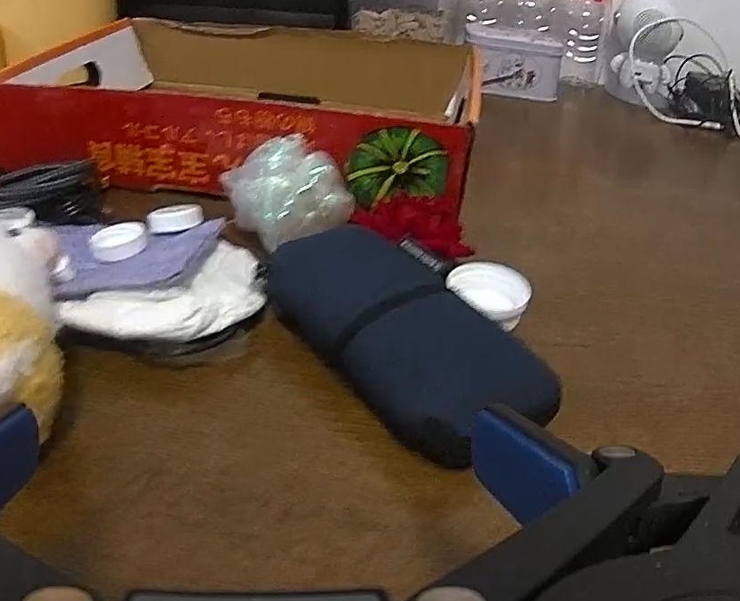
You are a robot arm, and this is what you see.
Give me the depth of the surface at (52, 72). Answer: 46 centimeters
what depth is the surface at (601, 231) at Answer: 43 centimeters
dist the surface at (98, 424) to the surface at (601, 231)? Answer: 33 centimeters
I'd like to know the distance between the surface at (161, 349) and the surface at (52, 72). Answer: 32 centimeters
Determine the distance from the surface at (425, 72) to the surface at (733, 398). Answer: 38 centimeters
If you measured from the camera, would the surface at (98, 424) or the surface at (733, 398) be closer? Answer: the surface at (98, 424)
